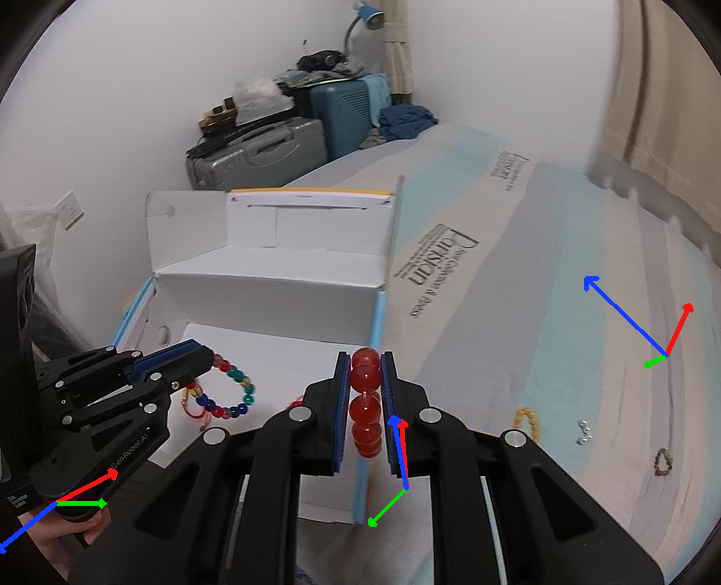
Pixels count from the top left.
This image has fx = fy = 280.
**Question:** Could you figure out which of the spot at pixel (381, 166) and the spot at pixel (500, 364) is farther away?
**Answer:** Probably the spot at pixel (381, 166).

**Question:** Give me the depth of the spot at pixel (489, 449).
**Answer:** Somewhere near 63 millimetres.

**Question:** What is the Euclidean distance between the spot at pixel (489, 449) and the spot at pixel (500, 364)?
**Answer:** Close to 333 millimetres.

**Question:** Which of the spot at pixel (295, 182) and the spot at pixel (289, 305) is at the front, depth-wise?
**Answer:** The spot at pixel (289, 305) is closest.

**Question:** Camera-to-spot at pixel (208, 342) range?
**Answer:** Estimated at 380 millimetres.

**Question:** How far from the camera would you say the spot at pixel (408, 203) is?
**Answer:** About 647 millimetres from the camera.

